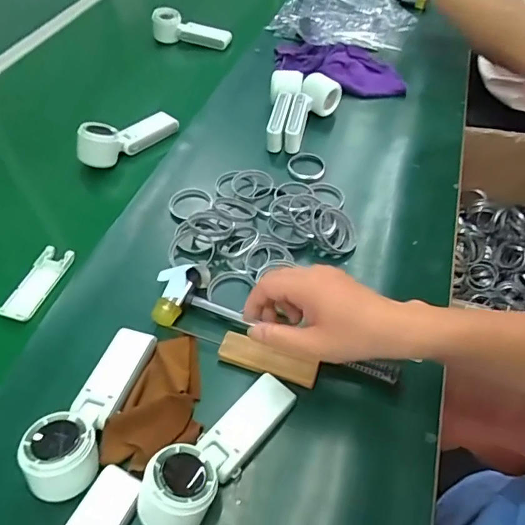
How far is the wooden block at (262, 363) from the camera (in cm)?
47.1
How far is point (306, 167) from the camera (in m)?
0.670
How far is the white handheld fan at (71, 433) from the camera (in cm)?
41.6
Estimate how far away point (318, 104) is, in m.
0.685
